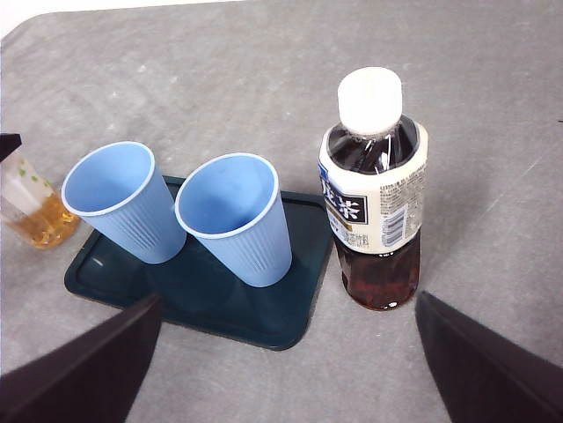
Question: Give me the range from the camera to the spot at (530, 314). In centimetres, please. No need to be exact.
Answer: 31

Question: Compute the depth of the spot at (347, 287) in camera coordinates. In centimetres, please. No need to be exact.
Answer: 34

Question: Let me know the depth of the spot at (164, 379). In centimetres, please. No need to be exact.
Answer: 34

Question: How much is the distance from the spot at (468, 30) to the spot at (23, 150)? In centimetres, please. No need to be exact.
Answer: 65

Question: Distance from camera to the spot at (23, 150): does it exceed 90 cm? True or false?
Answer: false

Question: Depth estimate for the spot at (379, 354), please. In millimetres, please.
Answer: 318

